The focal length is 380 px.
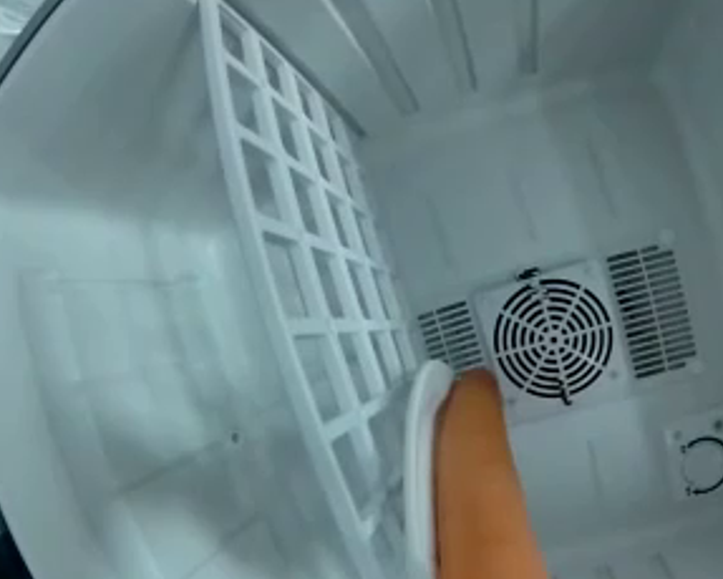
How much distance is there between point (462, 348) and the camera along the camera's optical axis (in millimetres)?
253

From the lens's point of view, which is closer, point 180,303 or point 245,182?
point 245,182

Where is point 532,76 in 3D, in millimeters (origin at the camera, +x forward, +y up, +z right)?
(231, 145, 100)

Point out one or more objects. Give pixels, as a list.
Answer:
- orange sausage (482,497)
- plate (421,459)
- wire shelf (288,270)

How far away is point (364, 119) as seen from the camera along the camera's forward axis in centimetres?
25.7

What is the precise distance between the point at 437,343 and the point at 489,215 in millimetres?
95

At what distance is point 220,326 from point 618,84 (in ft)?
1.123

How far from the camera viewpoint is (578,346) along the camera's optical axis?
21.6cm

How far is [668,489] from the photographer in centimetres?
18.2

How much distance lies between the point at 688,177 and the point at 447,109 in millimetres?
168

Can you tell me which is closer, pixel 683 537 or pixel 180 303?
pixel 683 537

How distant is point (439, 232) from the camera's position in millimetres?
266

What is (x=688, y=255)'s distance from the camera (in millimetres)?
199

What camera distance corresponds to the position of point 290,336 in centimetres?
11.7

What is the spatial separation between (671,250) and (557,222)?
7.9cm

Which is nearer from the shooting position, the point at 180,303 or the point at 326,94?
the point at 326,94

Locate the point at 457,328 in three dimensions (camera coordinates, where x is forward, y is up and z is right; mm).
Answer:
(256, -25, 64)

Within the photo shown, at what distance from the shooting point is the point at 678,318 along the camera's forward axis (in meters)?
0.198
